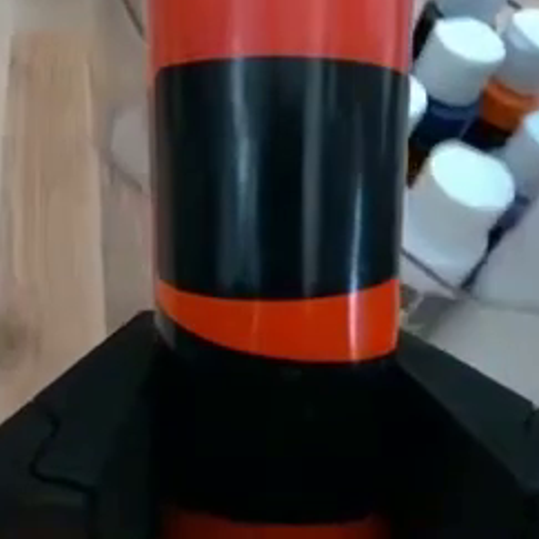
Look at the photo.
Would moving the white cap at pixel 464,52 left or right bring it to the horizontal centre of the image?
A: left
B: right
A
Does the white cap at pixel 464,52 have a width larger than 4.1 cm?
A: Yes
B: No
B
